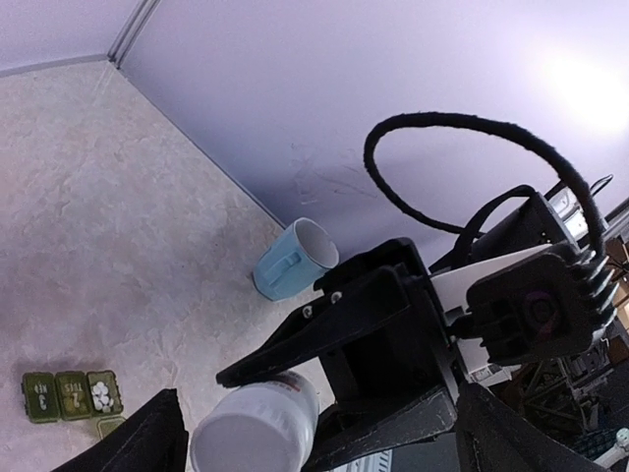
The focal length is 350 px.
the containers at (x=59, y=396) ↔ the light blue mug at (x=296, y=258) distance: 312 mm
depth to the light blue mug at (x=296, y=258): 438 mm
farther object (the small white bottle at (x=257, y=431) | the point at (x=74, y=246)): The point at (x=74, y=246)
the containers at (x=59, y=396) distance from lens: 204 mm
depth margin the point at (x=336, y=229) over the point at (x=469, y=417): 649 mm
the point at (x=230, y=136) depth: 681 mm
